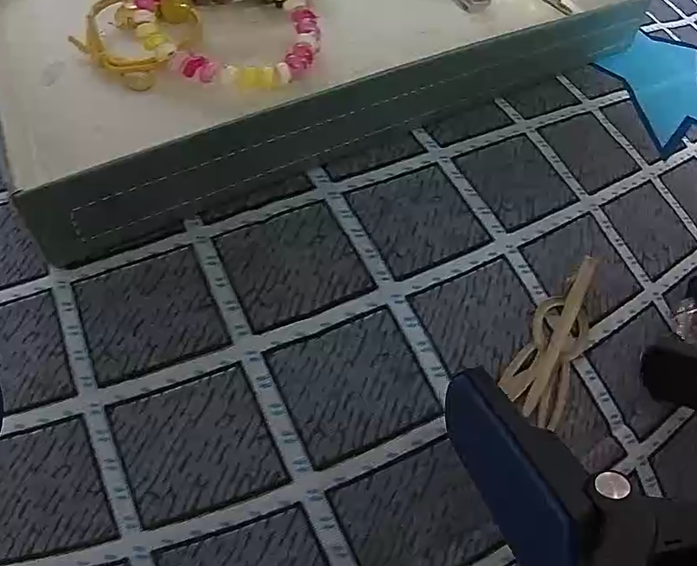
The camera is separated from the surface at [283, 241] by 15.4 centimeters.
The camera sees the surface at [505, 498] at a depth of 9.3 centimeters.
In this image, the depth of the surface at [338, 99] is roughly 14.3 centimeters.
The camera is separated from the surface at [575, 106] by 20.5 centimeters.
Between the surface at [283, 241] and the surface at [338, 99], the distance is 4.4 centimeters.
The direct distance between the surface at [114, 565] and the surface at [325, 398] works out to 6.6 centimeters.
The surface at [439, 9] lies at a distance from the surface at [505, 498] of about 21.0 centimeters.
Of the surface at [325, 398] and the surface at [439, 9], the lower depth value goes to the surface at [325, 398].
